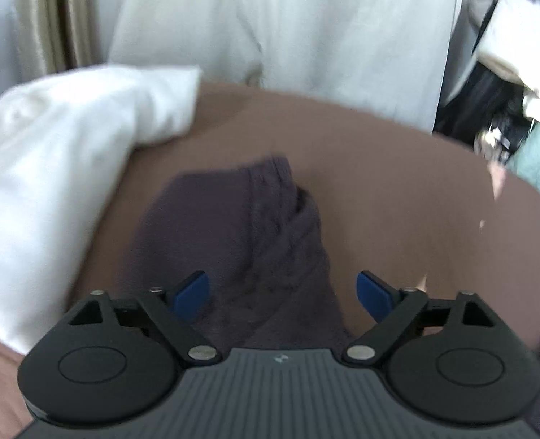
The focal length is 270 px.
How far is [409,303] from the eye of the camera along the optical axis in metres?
0.08

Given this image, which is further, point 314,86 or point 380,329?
point 314,86

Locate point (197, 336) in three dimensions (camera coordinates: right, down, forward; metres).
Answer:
(-0.021, 0.033, 0.070)

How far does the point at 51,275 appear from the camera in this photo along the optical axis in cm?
14.6

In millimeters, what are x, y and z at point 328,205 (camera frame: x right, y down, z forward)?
(58, -14, 266)

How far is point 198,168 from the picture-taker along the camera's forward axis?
0.889 feet

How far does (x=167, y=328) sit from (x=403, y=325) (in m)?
0.07

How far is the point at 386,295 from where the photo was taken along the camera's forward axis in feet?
0.34

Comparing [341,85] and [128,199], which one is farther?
[341,85]

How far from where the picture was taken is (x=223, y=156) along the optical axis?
0.938ft

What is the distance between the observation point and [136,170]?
25.6 centimetres

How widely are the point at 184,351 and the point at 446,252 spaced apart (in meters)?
0.28

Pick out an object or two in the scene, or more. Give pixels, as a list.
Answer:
- purple knit garment (240, 223)

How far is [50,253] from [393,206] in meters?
0.33

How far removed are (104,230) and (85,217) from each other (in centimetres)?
3.1

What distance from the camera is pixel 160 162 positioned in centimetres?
26.8

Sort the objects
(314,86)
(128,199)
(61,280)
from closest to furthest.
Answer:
(61,280) → (128,199) → (314,86)

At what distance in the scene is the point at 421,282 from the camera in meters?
0.23
